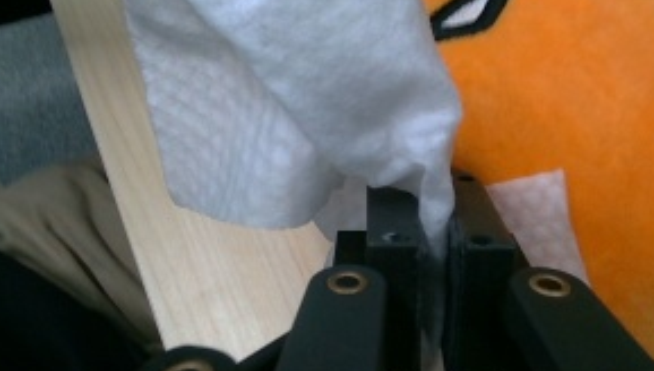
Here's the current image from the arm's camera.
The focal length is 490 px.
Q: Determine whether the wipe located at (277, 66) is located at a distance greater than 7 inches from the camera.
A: No.
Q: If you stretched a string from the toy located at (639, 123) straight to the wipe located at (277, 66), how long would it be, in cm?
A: 8.8 centimeters.
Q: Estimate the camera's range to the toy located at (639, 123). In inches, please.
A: 4.3 inches.
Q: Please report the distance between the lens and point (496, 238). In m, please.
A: 0.075 meters.
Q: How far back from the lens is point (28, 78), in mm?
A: 1325 millimeters.
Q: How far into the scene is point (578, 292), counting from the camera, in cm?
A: 6.5 centimeters.
